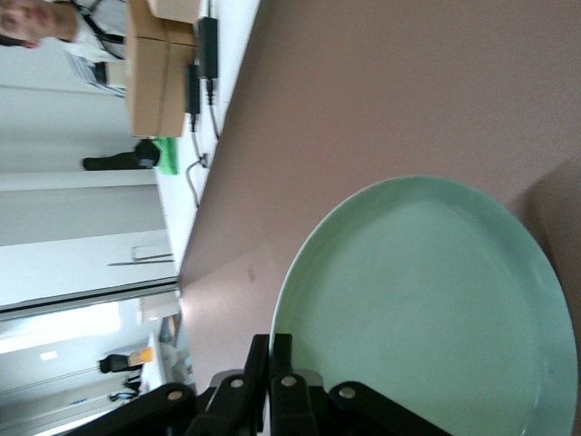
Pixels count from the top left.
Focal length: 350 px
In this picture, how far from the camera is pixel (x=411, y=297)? Its depth is about 17.0 cm.
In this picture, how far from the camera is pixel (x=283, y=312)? Its depth is about 15.7 cm.
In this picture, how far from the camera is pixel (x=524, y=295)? Its depth is about 17.6 cm.
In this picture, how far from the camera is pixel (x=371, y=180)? Its depth is about 32.3 cm.
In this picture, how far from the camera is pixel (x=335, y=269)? Its depth is about 16.7 cm.
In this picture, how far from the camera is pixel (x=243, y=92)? Its depth is about 55.2 cm.
